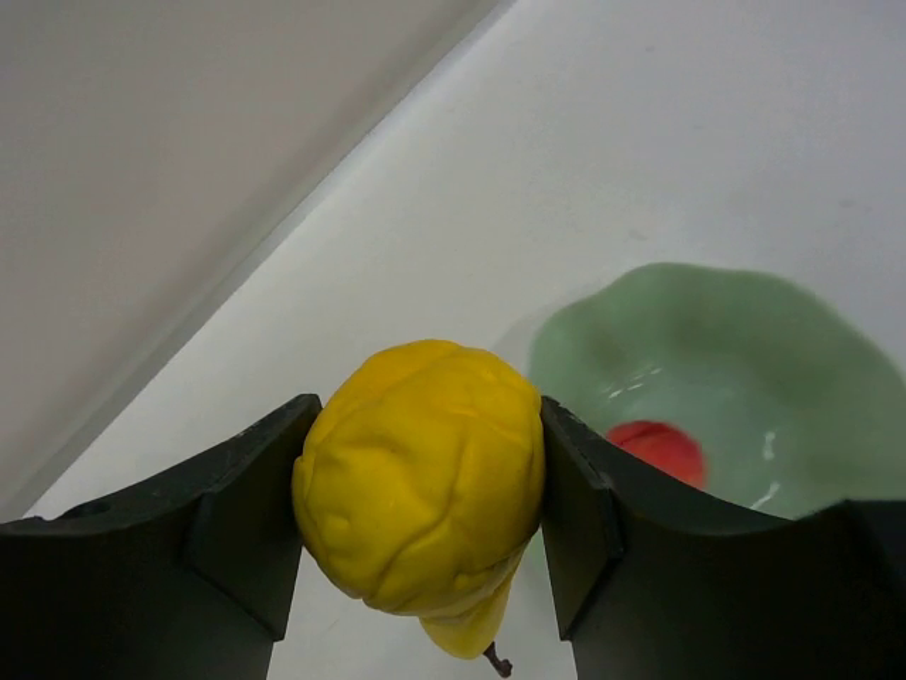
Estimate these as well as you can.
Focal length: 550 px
How far are the tips of the gripper jaws from the pear at x=418, y=496, in cm?
Answer:
4.7
